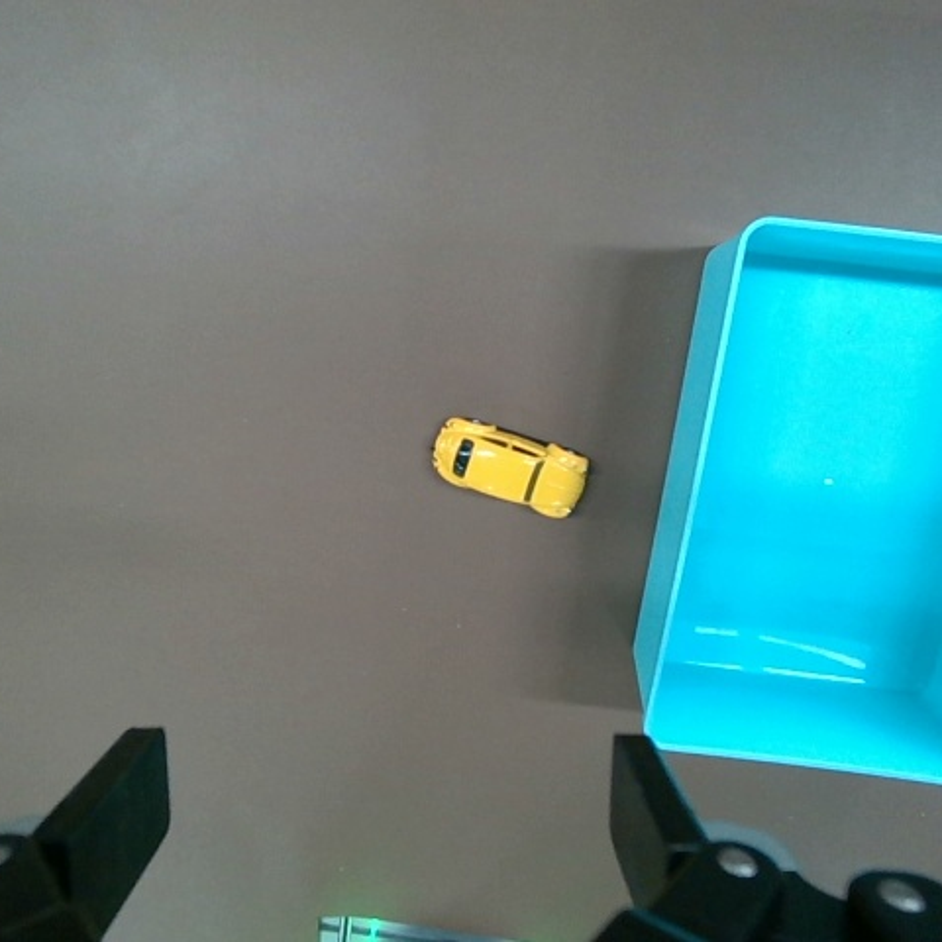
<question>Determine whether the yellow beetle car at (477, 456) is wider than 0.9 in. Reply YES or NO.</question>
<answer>YES</answer>
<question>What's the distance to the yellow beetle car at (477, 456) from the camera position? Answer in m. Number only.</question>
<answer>0.50</answer>
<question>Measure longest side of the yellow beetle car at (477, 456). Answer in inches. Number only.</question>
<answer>4</answer>
